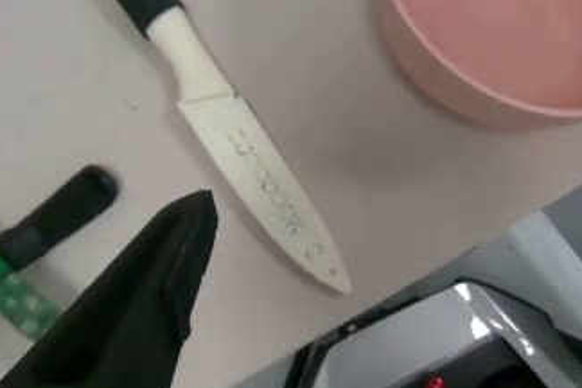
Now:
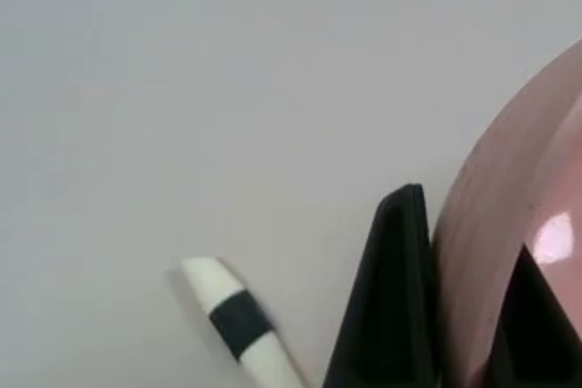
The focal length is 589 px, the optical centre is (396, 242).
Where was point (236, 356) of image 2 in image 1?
[140, 29]
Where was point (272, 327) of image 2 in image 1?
[178, 2]
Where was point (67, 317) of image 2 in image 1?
out of view
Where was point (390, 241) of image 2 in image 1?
on the gripper
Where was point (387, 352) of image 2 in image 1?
on the gripper
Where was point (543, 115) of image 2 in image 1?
out of view
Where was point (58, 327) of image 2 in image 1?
out of view
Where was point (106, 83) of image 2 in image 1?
out of view
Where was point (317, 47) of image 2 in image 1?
out of view
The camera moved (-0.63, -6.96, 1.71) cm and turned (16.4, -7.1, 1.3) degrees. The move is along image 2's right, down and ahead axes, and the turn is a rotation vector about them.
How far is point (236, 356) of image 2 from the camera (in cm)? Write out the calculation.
Match in image 1: (140, 29)
Lens distortion: small
Corrected for the turn = (140, 29) rotated by (-16.4, 7.1, -1.3) degrees = (232, 216)
Shift in y = 216 - 356 = -140 px
Pixels from centre = 216 - 242 = -26 px
Depth = (focal length * move down - pixels from centre * move ahead) / shift = (589 * (-6.96) - (-26) * 1.71) / (-140) = (-4099.44 - (-44.46)) / (-140) = -4054.98 / (-140) = 29.0 cm
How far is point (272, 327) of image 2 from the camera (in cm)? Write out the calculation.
Match in image 1: (178, 2)
Lens distortion: small
Corrected for the turn = (178, 2) rotated by (-16.4, 7.1, -1.3) degrees = (267, 191)
Shift in y = 191 - 327 = -136 px
Pixels from centre = 191 - 242 = -51 px
Depth = (focal length * move down - pixels from centre * move ahead) / shift = (589 * (-6.96) - (-51) * 1.71) / (-136) = (-4099.44 - (-87.21)) / (-136) = -4012.23 / (-136) = 29.5 cm
